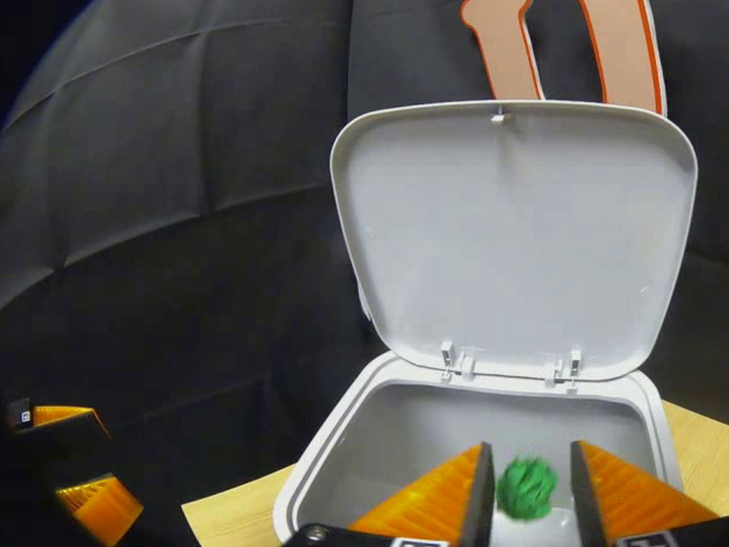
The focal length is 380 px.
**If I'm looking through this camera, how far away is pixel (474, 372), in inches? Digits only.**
10

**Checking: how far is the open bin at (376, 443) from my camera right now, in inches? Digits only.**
10

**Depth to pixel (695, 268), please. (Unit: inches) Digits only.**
11

